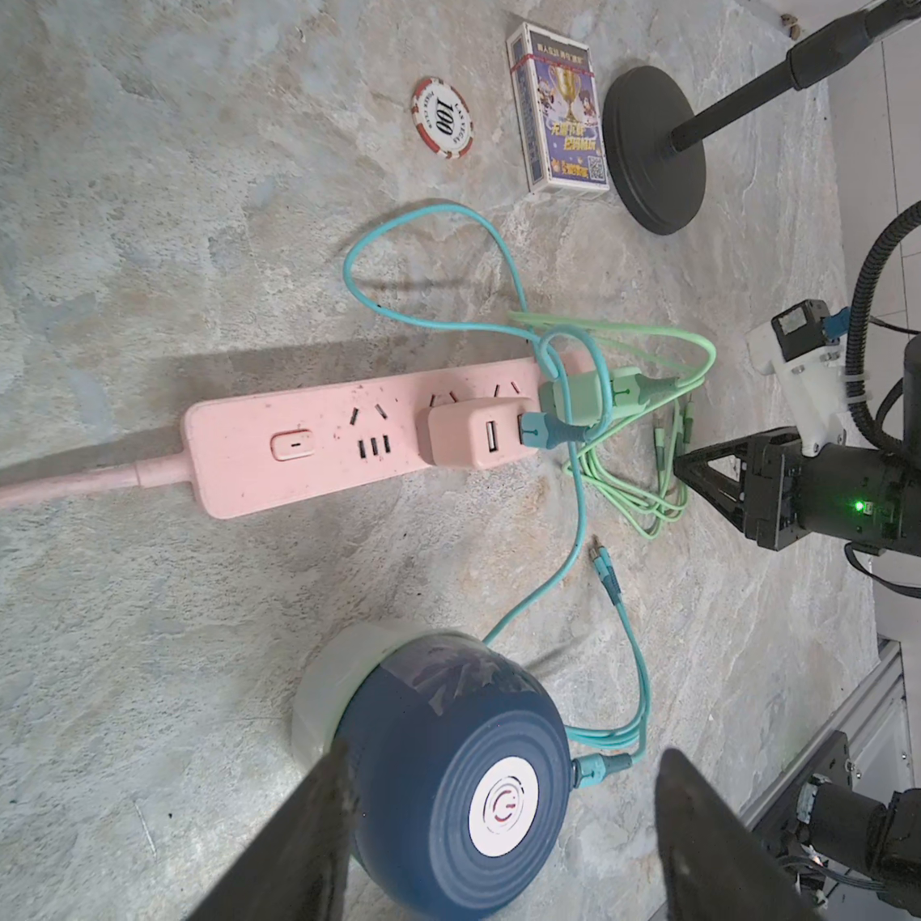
Question: How big a vertical shift, in the gripper frame, aims the gripper at the dark blue grinder @ (460, 774)?
Answer: Move 3 in down.

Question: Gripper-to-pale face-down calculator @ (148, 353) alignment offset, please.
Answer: I don't see any pale face-down calculator in this image.

